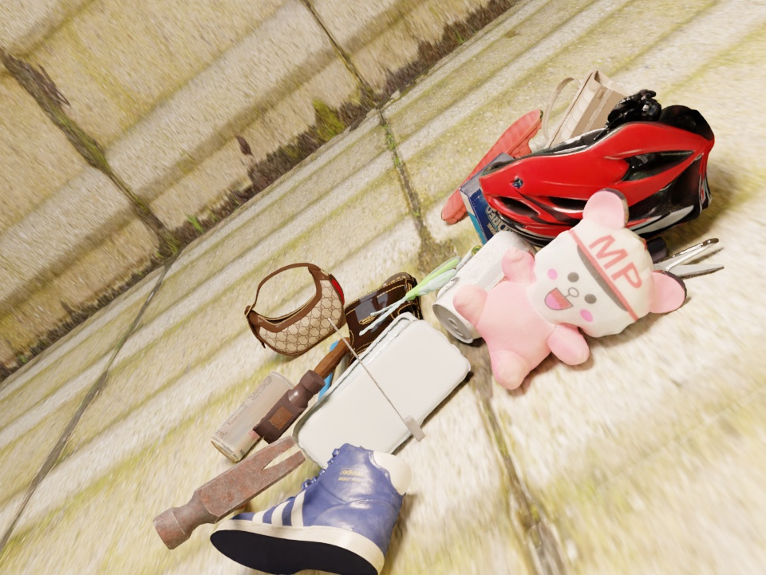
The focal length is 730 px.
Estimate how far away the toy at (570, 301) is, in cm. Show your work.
Edge pixels: (503, 388), (674, 275)
Actual span across the line of sight ≈ 21.0 cm
Apparent span = sqrt((674 - 503)^2 + (388 - 275)^2) = 205 px
Depth = focal length * actual span / apparent span = 730 * 21.0 / 205 = 74.8 cm
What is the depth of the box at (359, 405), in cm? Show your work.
Edge pixels: (443, 334), (317, 465)
Actual span across the line of sight ≈ 20.9 cm
Apparent span = sqrt((443 - 317)^2 + (465 - 334)^2) = 182 px
Depth = focal length * actual span / apparent span = 730 * 20.9 / 182 = 83.8 cm
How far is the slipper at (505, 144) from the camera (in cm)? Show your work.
Edge pixels: (541, 116), (441, 217)
Actual span across the line of sight ≈ 24.5 cm
Apparent span = sqrt((541 - 441)^2 + (217 - 116)^2) = 142 px
Depth = focal length * actual span / apparent span = 730 * 24.5 / 142 = 126.0 cm
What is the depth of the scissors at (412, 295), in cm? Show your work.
Edge pixels: (358, 333), (462, 261)
Actual span across the line of sight ≈ 16.0 cm
Apparent span = sqrt((462 - 358)^2 + (333 - 261)^2) = 126 px
Depth = focal length * actual span / apparent span = 730 * 16.0 / 126 = 92.7 cm
